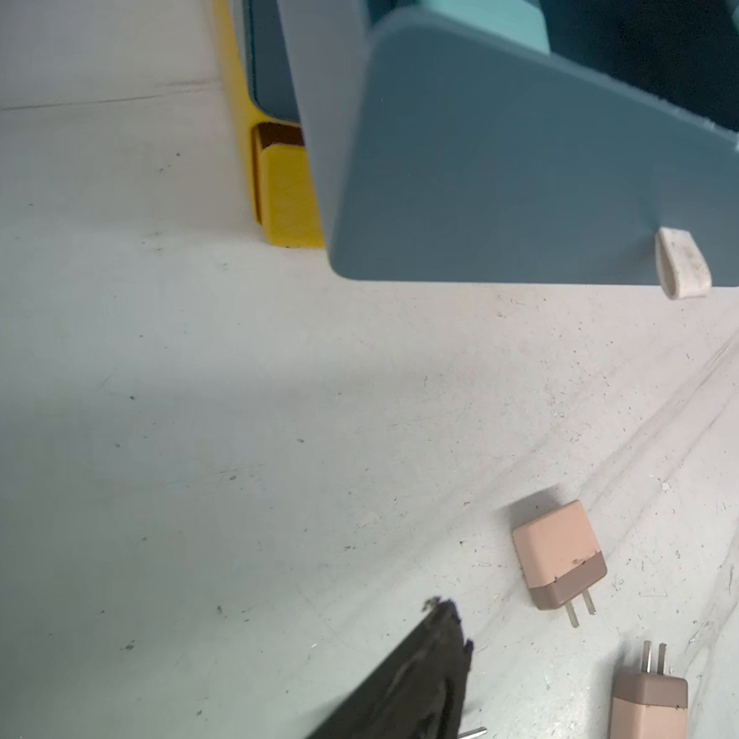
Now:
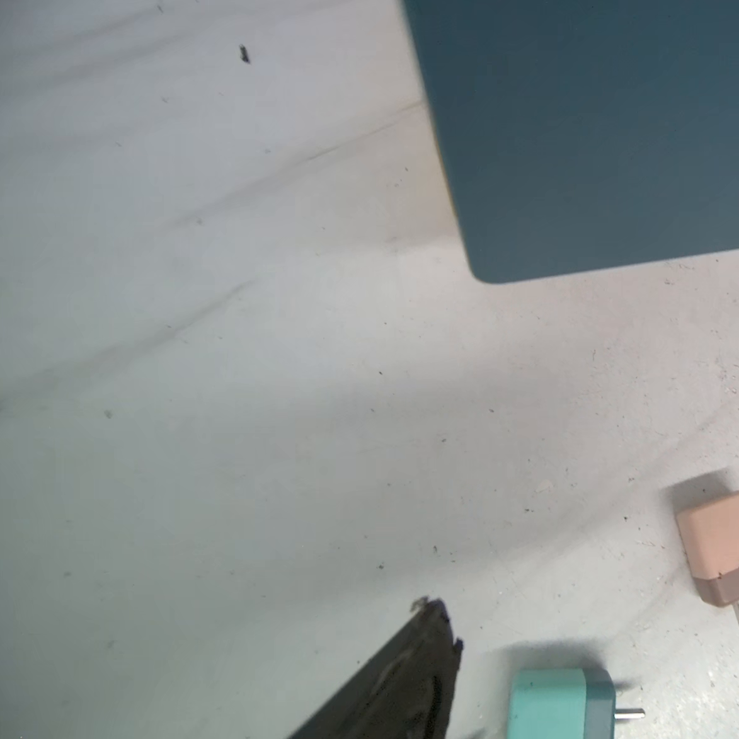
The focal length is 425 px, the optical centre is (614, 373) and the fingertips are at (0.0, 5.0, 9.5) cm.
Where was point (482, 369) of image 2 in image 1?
[292, 394]
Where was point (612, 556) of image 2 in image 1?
[447, 583]
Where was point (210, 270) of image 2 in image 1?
out of view
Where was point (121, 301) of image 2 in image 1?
out of view
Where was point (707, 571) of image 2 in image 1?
[544, 578]
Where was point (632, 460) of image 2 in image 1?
[467, 484]
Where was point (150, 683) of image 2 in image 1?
out of view
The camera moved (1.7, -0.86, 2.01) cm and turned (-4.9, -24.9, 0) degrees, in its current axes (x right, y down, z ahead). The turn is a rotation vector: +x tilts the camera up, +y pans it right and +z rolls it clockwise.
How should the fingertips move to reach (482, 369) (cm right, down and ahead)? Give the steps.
Match in image 1: (292, 394)
Lens distortion: small
Corrected for the turn = (292, 394) rotated by (4.9, 24.9, 0) degrees = (522, 357)
Parallax in x = 522 − 482 = 40 px
Pixels from centre = 522 − 614 = -92 px
Depth = (focal length × move right − pixels from centre × move ahead) ÷ parallax = (425 × 1.7 − (-92) × 2.01) ÷ 40 = (722.5 − (-184.92)) ÷ 40 = 907.42 ÷ 40 = 22.7 cm
Right of the camera = (x − centre x) × depth ÷ focal length = (482 − 614) × 22.7 ÷ 425 = -7.1 cm
Down from the camera = (y − centre y) × depth ÷ focal length = (369 − 373) × 22.7 ÷ 425 = -0.2 cm
Offset = (right, down, depth) − fingertips = (-7.1, -0.2, 22.7) − (0.0, 5.0, 9.5) = (-7.1, -5.2, 13.2) cm
Between the fingers? no
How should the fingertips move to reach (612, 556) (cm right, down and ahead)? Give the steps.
Match in image 1: (447, 583)
Lens distortion: small
Corrected for the turn = (447, 583) rotated by (4.9, 24.9, 0) degrees = (642, 527)
Parallax in x = 642 − 612 = 30 px
Pixels from centre = 642 − 614 = 28 px
Depth = (focal length × move right − pixels from centre × move ahead) ÷ parallax = (425 × 1.7 − 28 × 2.01) ÷ 30 = (722.5 − 56.28) ÷ 30 = 666.22 ÷ 30 = 22.2 cm
Right of the camera ≈ -0.1 cm
Down from the camera ≈ 9.0 cm
Offset = (right, down, depth) − fingertips = (-0.1, 9.0, 22.2) − (0.0, 5.0, 9.5) = (-0.1, 4.0, 12.7) cm
Between the fingers? no
